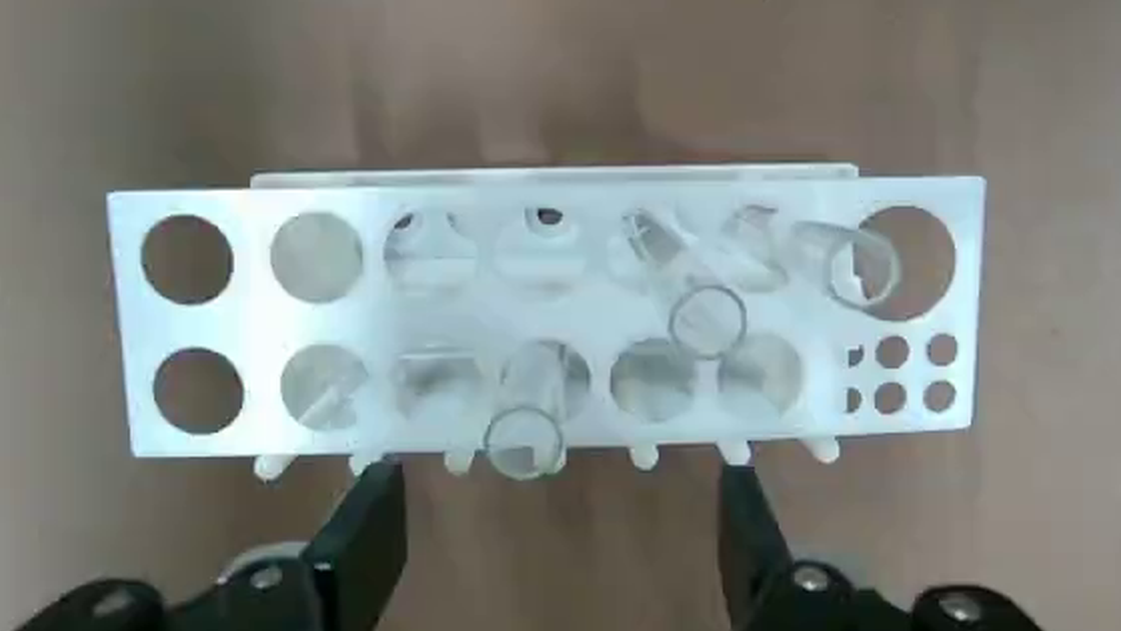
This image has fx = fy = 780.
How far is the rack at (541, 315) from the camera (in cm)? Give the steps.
Physical span ≈ 21.9 cm
Opposite edges: (121, 331), (977, 314)
Apparent span = √((977 − 121)² + (331 − 314)²) = 856 px
Distance = focal length × physical span ÷ apparent span = 780 × 21.9 ÷ 856 = 20.0 cm
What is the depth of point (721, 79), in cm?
28.4
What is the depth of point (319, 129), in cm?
28.0
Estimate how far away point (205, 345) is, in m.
0.19
